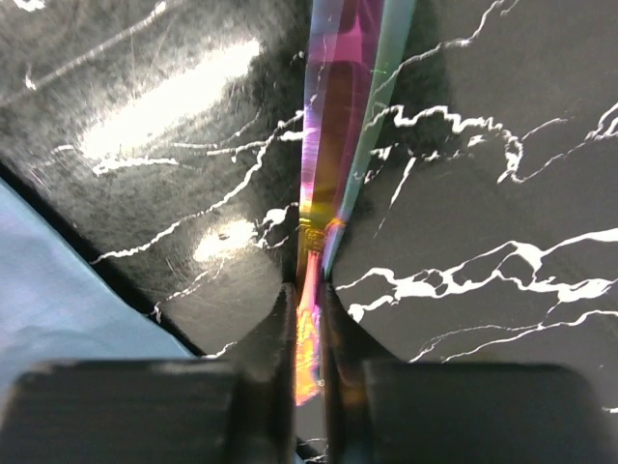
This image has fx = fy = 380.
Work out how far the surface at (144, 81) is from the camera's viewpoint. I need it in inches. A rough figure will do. 4 inches
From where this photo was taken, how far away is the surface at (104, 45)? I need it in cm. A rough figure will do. 10 centimeters
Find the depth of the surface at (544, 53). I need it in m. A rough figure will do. 0.11 meters
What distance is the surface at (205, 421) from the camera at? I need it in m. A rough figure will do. 0.04 meters
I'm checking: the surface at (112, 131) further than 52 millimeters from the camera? yes
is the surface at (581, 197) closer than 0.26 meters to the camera yes
